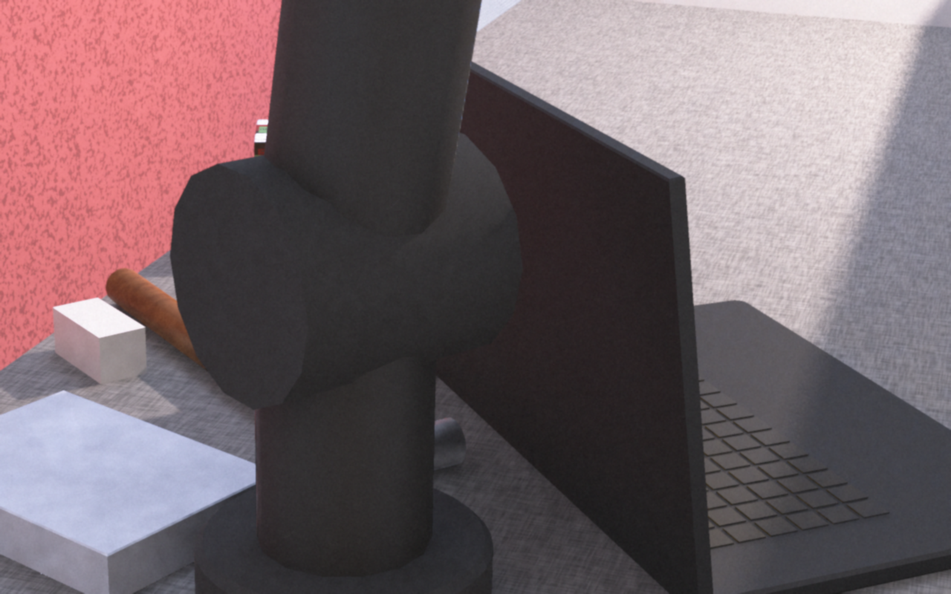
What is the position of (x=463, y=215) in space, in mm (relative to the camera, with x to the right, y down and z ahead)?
(-5, -36, 821)

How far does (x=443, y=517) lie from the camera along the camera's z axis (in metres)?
0.912

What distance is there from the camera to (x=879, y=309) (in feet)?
4.273

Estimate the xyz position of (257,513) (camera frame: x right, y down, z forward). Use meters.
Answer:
(-0.103, 0.102, 0.882)

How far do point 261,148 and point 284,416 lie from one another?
0.588 metres

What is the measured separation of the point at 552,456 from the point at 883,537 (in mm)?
181

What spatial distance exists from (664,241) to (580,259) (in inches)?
3.79

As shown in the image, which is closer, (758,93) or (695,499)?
(695,499)

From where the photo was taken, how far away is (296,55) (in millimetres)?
767

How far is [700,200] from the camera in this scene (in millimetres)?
1531

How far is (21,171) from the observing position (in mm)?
1832

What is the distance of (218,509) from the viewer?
91.4cm

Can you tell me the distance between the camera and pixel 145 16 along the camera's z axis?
2.054 metres

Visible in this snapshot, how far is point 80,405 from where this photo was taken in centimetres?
104.4

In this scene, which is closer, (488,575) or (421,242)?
(421,242)

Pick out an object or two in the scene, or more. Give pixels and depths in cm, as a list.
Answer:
- block (99, 340): 113.2 cm

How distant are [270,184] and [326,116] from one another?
0.129ft

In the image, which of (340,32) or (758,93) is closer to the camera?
(340,32)
